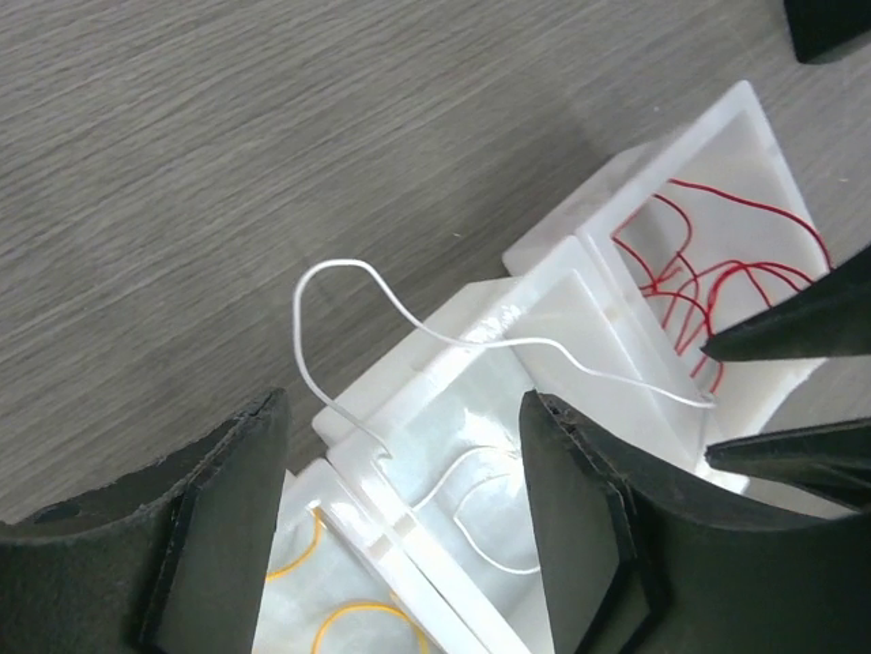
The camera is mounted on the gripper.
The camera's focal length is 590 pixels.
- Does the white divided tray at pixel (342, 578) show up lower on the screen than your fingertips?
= yes
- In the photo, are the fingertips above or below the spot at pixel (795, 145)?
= below
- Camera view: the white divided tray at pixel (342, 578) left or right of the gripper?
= left
